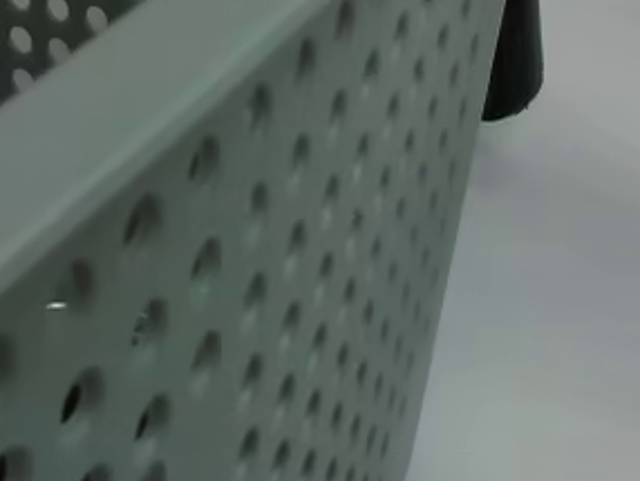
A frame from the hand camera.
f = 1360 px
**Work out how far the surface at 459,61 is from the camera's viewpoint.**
Approx. 19.3cm.

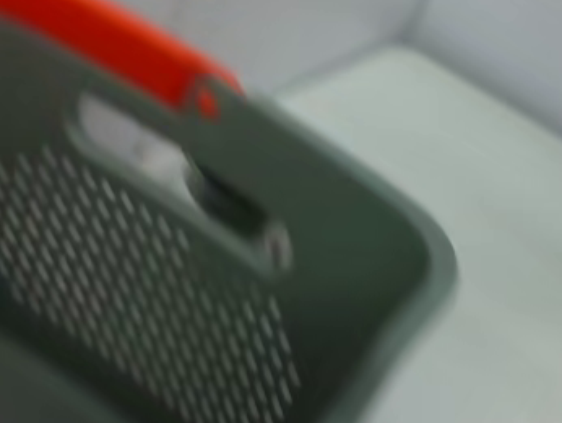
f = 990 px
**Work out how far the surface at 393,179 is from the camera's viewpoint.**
Approx. 72.8cm.

